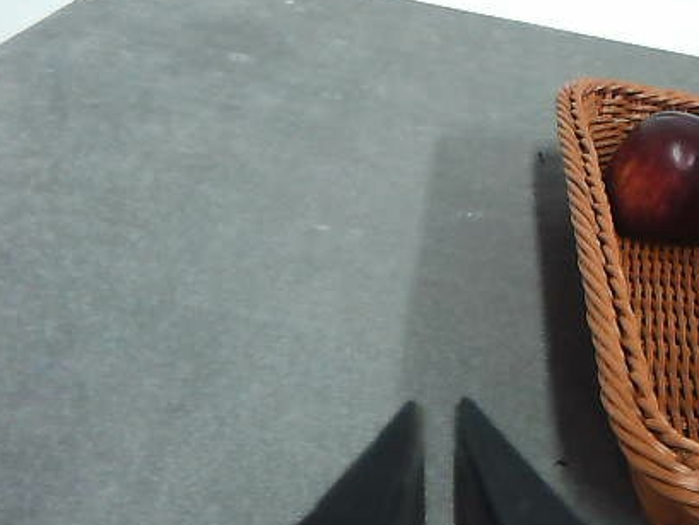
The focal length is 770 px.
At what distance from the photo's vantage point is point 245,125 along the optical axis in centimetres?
45.1

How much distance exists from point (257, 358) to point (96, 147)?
172mm

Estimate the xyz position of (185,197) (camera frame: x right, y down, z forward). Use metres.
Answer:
(-0.077, -0.031, 0.381)

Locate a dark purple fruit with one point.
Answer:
[675, 173]

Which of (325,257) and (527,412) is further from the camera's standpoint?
(325,257)

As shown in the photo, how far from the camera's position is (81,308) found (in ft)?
1.016

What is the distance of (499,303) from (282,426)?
11.9cm

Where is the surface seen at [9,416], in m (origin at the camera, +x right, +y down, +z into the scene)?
(-0.107, 0.049, 0.264)

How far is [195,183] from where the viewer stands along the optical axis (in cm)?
39.2

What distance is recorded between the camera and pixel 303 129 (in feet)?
1.498

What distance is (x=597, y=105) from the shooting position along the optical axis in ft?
1.346

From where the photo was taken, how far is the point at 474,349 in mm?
313

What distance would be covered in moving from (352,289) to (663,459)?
0.168 m

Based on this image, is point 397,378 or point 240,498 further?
point 397,378

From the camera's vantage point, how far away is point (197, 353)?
296mm

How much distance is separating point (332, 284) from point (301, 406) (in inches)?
2.86

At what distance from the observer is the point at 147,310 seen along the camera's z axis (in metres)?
0.313

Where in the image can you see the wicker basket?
(617, 341)

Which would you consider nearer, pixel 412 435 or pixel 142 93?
pixel 412 435
